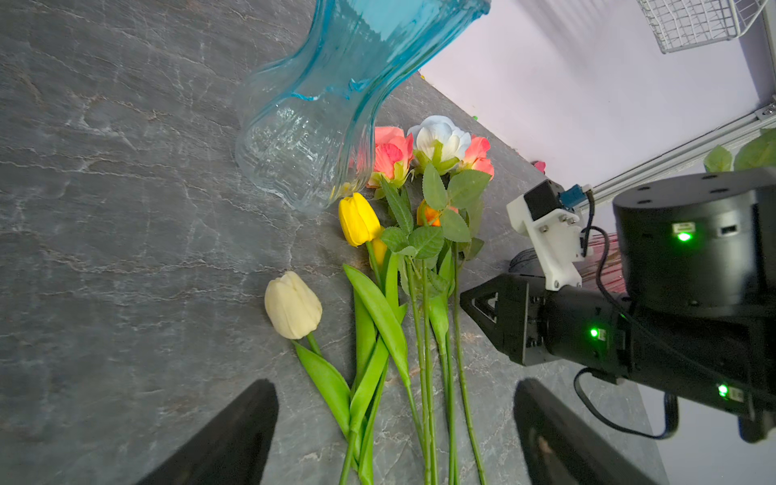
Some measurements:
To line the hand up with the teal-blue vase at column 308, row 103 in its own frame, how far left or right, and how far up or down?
Left 5.2cm, up 8.2cm
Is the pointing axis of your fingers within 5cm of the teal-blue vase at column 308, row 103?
No
